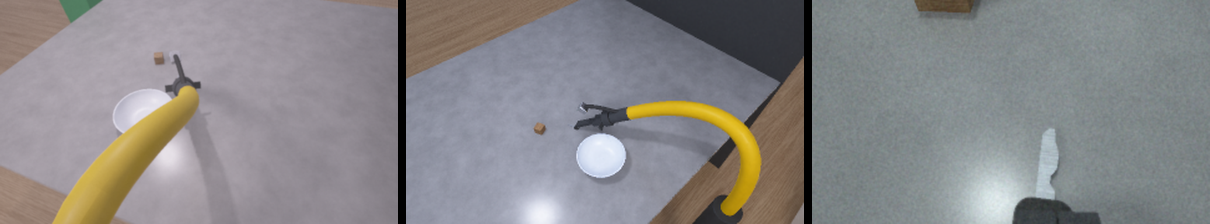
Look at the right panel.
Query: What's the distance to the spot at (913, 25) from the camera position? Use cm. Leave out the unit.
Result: 17.8
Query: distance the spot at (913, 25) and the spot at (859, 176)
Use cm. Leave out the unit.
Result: 8.7
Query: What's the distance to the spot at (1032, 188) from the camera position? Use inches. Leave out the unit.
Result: 4.9
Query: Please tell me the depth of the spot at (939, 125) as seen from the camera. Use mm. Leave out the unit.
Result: 143
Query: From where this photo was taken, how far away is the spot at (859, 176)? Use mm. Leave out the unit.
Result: 133
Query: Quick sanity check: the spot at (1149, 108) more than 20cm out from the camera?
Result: no
